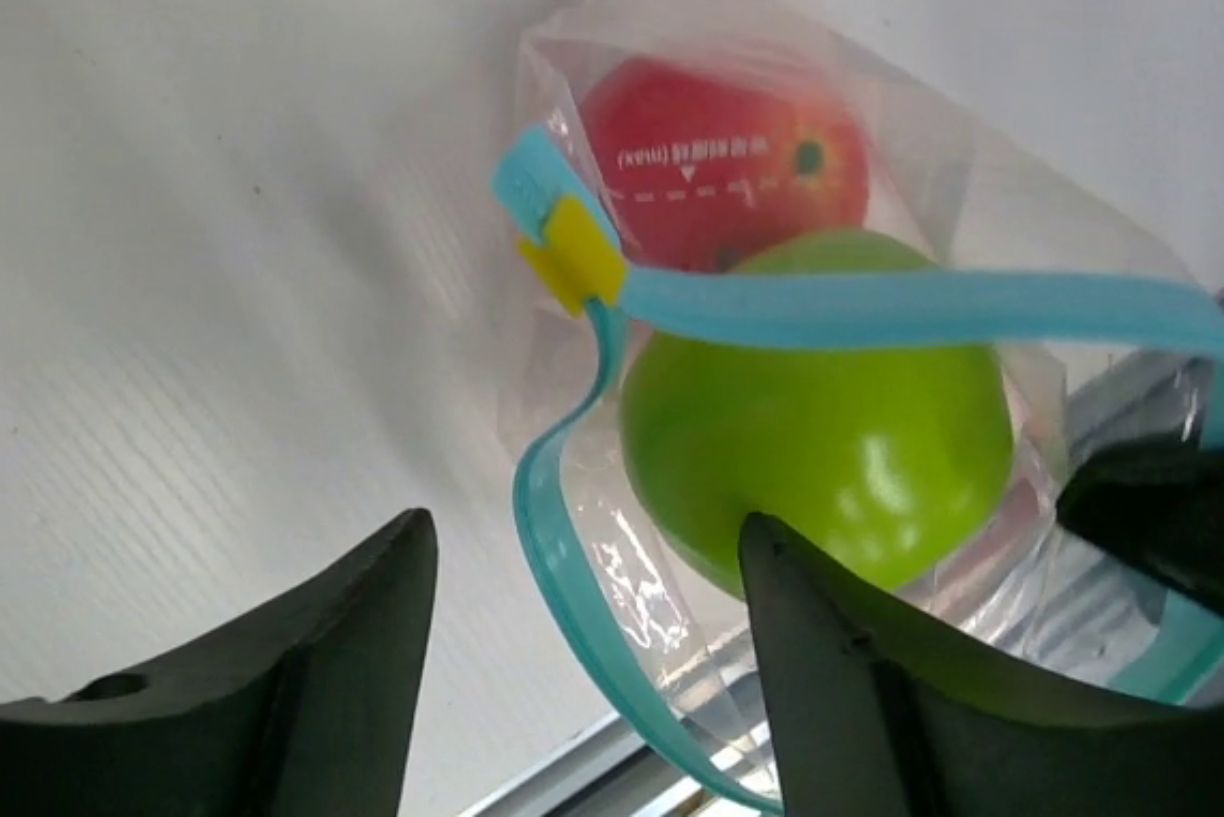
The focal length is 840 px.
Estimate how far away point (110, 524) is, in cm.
24.3
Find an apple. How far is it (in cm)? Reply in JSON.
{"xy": [875, 453], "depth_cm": 14.2}
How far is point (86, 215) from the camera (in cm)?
22.6
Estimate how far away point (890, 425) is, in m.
0.142
